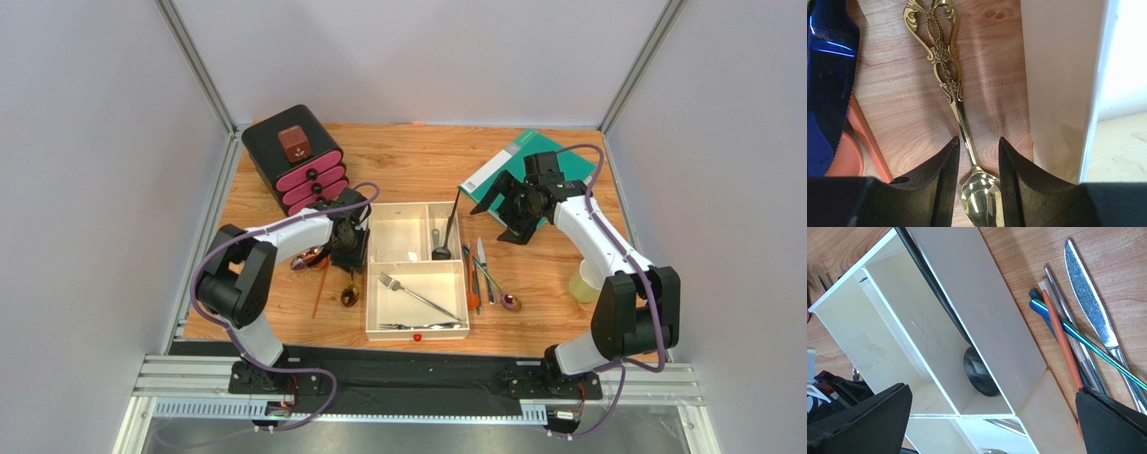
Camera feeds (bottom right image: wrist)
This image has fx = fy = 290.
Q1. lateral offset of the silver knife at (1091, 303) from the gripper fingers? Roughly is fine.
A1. 0.08 metres right.

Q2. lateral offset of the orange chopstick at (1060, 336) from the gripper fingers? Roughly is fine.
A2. 0.06 metres right.

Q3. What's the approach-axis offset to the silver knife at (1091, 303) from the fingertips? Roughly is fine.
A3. Approximately 0.09 metres.

